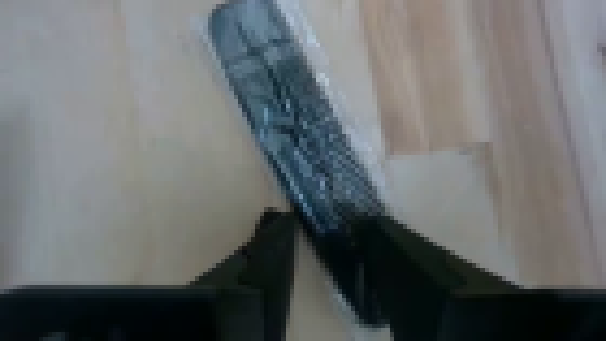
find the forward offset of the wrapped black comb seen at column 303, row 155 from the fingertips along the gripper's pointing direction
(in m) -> 0.008
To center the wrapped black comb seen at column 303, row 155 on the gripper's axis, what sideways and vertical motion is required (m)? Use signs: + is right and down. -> [-0.010, -0.023]
